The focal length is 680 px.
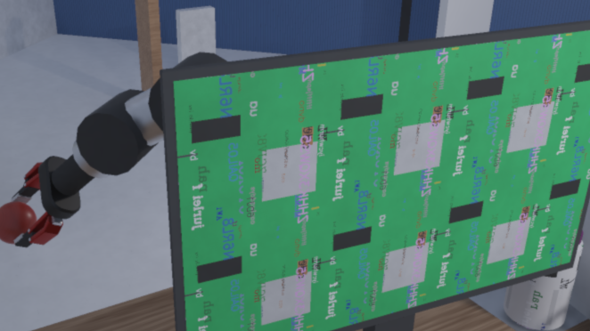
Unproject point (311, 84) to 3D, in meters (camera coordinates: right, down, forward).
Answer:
(0.015, -0.073, 0.607)

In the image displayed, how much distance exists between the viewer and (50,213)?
0.95 m

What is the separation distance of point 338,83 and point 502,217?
0.30m

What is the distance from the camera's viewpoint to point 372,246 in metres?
0.72

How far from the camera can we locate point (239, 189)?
619mm

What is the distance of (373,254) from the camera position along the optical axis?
2.383 feet

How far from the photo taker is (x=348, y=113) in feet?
2.09

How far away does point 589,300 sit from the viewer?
1.00 metres

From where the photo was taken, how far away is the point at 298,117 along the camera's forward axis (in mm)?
615

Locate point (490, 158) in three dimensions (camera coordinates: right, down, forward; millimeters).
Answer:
(212, -7, 745)

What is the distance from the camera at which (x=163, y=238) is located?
7.803 feet

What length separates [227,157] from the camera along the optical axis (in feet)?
1.97

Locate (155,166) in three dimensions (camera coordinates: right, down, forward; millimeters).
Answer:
(-601, 6, 2903)

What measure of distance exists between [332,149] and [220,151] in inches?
4.50
